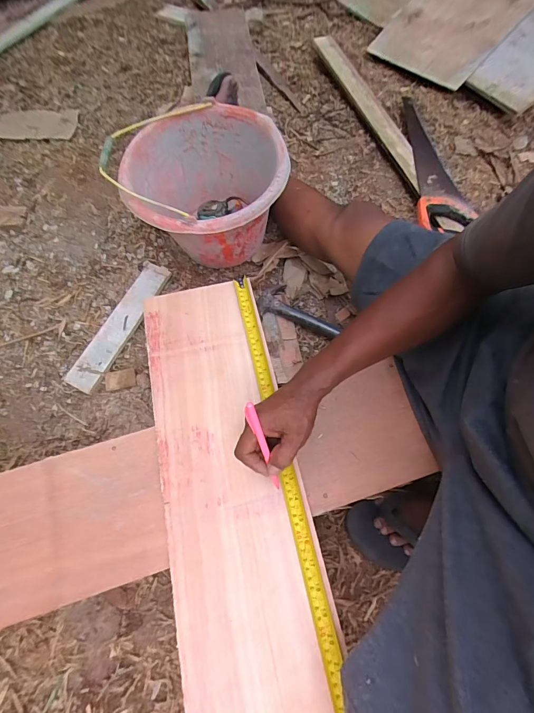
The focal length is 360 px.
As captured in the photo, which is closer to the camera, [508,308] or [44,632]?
[508,308]

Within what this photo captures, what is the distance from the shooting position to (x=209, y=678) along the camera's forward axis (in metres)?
0.391

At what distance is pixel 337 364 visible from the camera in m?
0.434

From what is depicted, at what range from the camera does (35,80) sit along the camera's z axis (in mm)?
1227

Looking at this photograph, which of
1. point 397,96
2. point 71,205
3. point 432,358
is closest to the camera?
point 432,358

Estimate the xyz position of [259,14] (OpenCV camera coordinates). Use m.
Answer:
(-0.032, -1.434, 1.506)

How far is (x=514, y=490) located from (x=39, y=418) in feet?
2.443

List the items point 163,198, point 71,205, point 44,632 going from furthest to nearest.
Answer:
point 71,205 → point 163,198 → point 44,632

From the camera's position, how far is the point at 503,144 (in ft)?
3.141

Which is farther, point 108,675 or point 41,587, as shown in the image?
point 108,675

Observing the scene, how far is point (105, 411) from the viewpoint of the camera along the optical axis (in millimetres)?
681

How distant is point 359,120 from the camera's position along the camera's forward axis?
100.5 centimetres

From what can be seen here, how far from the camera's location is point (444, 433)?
454mm

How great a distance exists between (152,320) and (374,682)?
0.531 meters

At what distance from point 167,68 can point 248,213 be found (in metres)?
1.085

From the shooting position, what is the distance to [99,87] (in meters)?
1.215

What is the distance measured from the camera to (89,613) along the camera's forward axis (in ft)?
1.810

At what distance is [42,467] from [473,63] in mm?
1414

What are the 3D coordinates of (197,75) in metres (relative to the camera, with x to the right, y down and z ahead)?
(-0.214, -0.865, 1.104)

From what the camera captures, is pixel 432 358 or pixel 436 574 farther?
pixel 432 358

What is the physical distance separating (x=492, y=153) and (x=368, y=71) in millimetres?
477

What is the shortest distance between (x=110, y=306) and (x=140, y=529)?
1.601 ft

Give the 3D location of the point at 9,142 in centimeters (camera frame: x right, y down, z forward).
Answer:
(-75.6, -62.7, 105.2)
